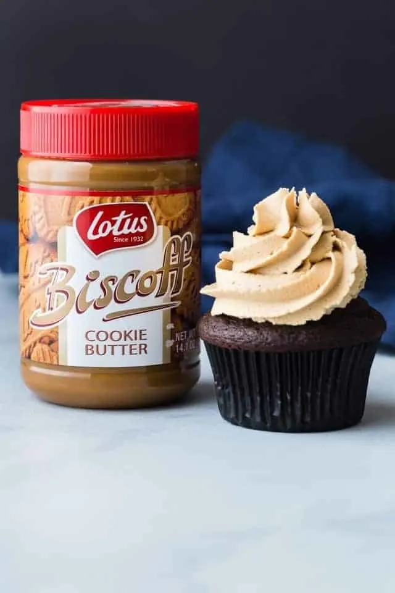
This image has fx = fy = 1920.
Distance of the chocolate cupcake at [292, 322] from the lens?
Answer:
77.4 cm.
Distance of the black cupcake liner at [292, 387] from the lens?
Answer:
78.4 cm.
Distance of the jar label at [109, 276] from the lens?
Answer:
79.8 cm.
